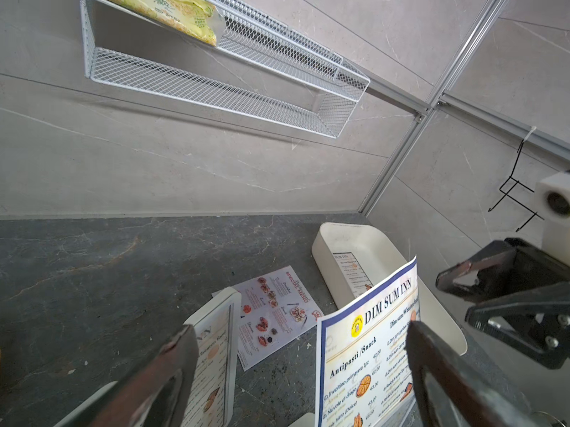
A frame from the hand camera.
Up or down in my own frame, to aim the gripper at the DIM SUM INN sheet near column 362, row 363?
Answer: down
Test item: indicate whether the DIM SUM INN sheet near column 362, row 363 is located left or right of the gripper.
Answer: right
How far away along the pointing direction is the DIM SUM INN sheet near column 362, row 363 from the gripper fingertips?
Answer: 3.7 cm
